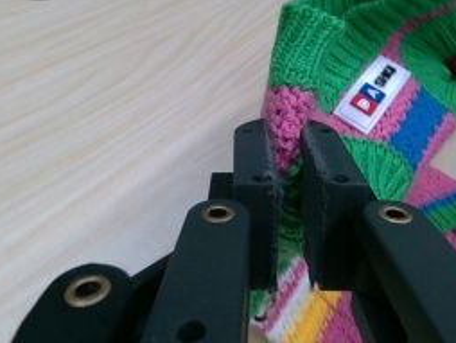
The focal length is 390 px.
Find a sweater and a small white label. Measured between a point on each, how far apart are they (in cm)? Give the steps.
Sweater: pixel (395, 92), depth: about 13.1 cm
Small white label: pixel (372, 94), depth: about 12.7 cm
Offset in the image plane: about 0.9 cm
Depth offset = 13.1 - 12.7 = 0.4 cm
Straight-line distance = sqrt(offset in the image plane^2 + depth offset^2) = sqrt(0.9^2 + 0.4^2) = 1.0 cm
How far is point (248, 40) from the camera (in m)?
0.378
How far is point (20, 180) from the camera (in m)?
0.218
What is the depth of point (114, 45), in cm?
33.2
